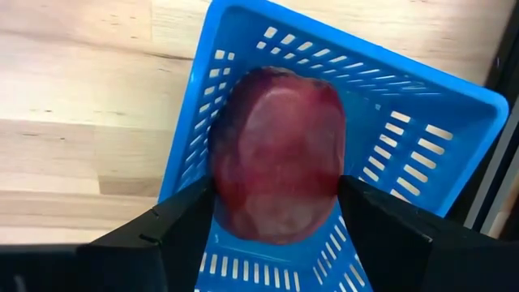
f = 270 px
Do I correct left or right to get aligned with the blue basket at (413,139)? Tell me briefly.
I'm going with right.

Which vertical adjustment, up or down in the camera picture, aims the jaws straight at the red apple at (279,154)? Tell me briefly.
It's up.

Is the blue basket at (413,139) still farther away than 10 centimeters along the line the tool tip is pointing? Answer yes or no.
No.

